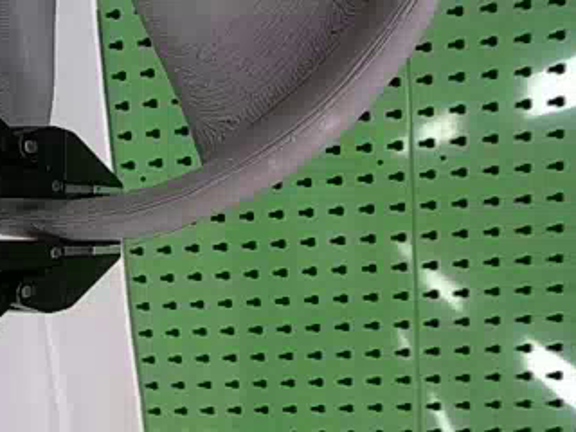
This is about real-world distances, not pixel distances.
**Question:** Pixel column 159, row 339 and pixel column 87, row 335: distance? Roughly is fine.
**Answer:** ~15 cm.

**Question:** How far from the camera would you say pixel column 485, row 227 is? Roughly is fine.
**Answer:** ~60 cm.

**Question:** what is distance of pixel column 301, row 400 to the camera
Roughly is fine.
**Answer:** ~66 cm.

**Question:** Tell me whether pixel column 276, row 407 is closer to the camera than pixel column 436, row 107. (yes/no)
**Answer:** No.

